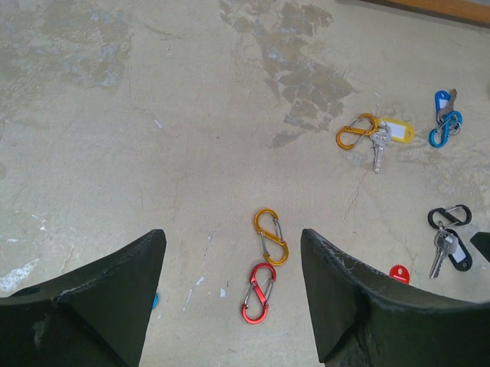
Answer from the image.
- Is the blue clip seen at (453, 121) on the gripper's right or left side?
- Right.
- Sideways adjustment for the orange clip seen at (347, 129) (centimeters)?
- Right: 11.1 cm.
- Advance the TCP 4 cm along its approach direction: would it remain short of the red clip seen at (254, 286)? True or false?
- False.
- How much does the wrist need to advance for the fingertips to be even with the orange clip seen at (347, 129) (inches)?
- Around 6.5 in.
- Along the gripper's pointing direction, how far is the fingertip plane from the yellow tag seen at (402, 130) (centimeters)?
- Around 17.8 cm.
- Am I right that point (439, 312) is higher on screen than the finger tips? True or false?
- False.
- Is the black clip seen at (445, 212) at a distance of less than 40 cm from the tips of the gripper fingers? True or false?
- True.
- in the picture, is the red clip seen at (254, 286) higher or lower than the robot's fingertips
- Lower.
